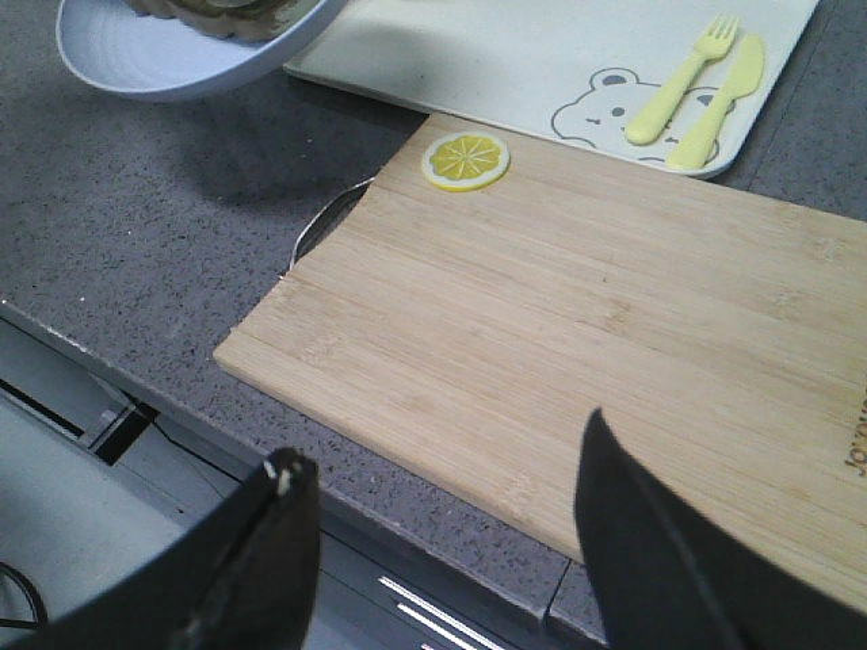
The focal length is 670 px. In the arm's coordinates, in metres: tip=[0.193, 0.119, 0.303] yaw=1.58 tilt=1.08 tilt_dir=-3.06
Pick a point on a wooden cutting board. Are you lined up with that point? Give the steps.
Wooden cutting board: pixel (455, 331)
Spot straight below the gripper: below the image
Error right in the image ≈ -0.012 m
Error up in the image ≈ 0.172 m
Image right, in the arm's axes = (cos(yaw), sin(yaw)) = (cos(1.58), sin(1.58)) = (-0.009, 1.000)
Image up, in the arm's axes = (-sin(yaw), cos(yaw)) = (-1.000, -0.009)
Move = error right * image right + error up * image up = -0.012 * (-0.009, 1.000) + 0.172 * (-1.000, -0.009) = (-0.172, -0.014) m
New position = tip + move = (0.193, 0.119) + (-0.172, -0.014) = (0.021, 0.105) m
Length of the move = sqrt((-0.172)^2 + (-0.014)^2) = 0.173 m
Lined up (within 0.02 m)? 0.173 >= 0.02, so no
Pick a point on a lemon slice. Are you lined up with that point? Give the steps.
Lemon slice: pixel (465, 161)
Spot straight below the gripper: below the image
Error right in the image ≈ -0.001 m
Error up in the image ≈ 0.306 m
Image right, in the arm's axes = (cos(yaw), sin(yaw)) = (cos(1.58), sin(1.58)) = (-0.009, 1.000)
Image up, in the arm's axes = (-sin(yaw), cos(yaw)) = (-1.000, -0.009)
Move = error right * image right + error up * image up = -0.001 * (-0.009, 1.000) + 0.306 * (-1.000, -0.009) = (-0.306, -0.004) m
New position = tip + move = (0.193, 0.119) + (-0.306, -0.004) = (-0.113, 0.115) m
Length of the move = sqrt((-0.306)^2 + (-0.004)^2) = 0.306 m
Lined up (within 0.02 m)? 0.306 >= 0.02, so no
